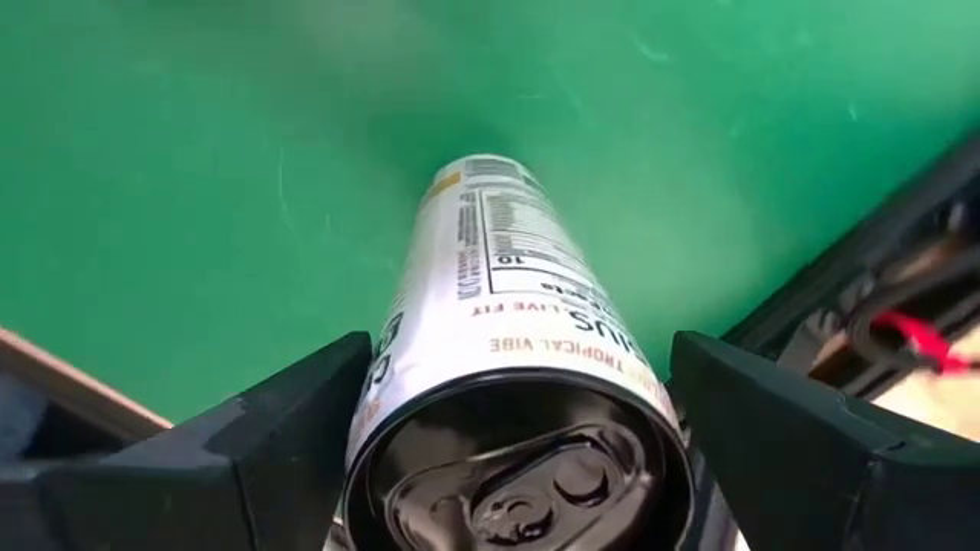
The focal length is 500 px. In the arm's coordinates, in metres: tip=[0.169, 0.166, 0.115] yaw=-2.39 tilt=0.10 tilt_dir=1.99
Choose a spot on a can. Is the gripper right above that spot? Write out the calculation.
Can: at (506, 337)
Where the gripper would land: (538, 361)
Offset right in the picture: about -0.007 m
Offset up in the picture: about 0.023 m
Picture right, in the arm's axes = (cos(yaw), sin(yaw)) = (cos(-2.39), sin(-2.39)) = (-0.731, -0.683)
Picture up, in the arm's axes = (-sin(yaw), cos(yaw)) = (0.683, -0.731)
Move = offset right * picture right + offset up * picture up = -0.007 * (-0.731, -0.683) + 0.023 * (0.683, -0.731) = (0.021, -0.012) m
Goal = tip + move = (0.169, 0.166) + (0.021, -0.012) = (0.190, 0.154) m
Distance to move = sqrt(0.021^2 + (-0.012)^2) = 0.024 m
Lined up (within 0.02 m)? 0.024 >= 0.02, so no
